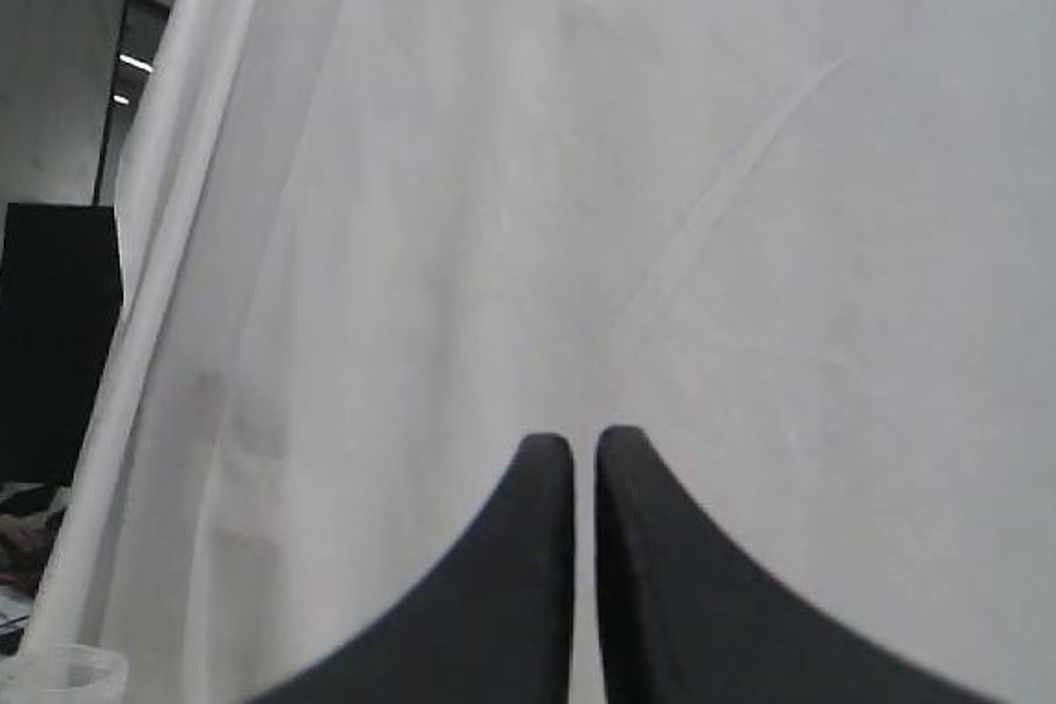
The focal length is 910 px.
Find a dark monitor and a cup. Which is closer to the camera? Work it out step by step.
Dark monitor: at (59, 297), depth ≈ 126.6 cm
Cup: at (59, 693), depth ≈ 61.1 cm
Comparison: 61.1 < 126.6
Closer to the camera: cup
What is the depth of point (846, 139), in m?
0.672
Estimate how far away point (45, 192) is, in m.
4.839
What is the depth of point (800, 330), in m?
0.665
